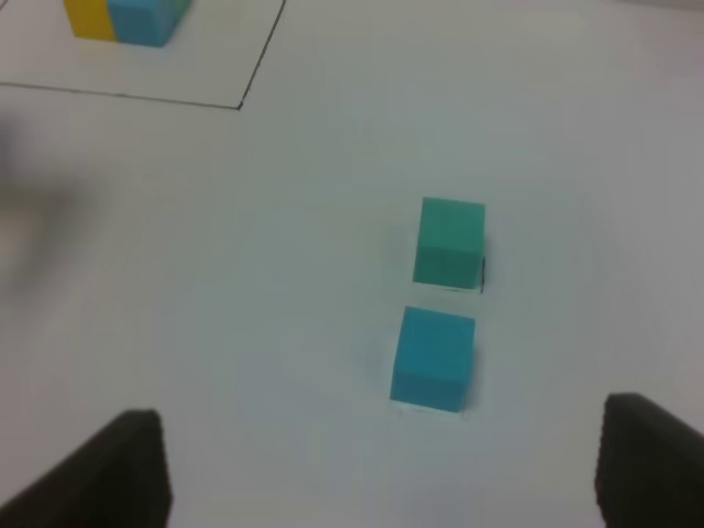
The straight-line distance between the template located at <121, 17> and the blue block located at <432, 358> is 40.8cm.
Looking at the blue block located at <432, 358> and the template located at <121, 17>, what sits nearer the lens is the blue block.
As the crow flies, the teal block located at <449, 242> to the surface at <19, 65> is 39.9cm.
